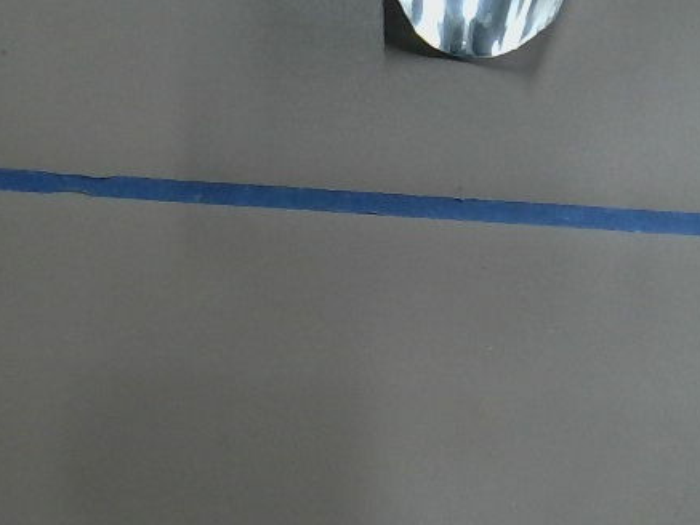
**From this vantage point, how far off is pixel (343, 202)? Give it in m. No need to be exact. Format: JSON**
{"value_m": 0.33}

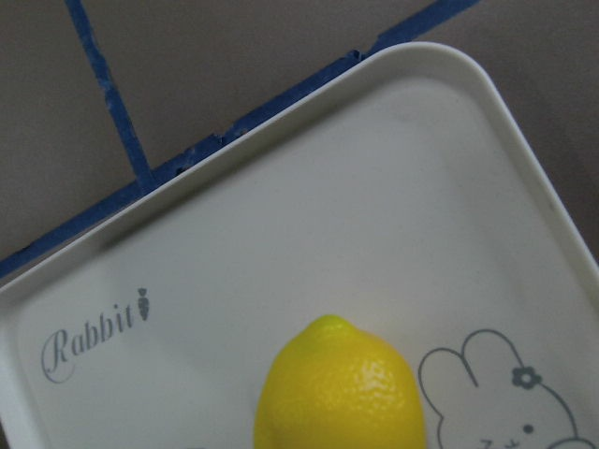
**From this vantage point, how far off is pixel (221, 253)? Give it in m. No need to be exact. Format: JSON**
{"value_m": 0.22}

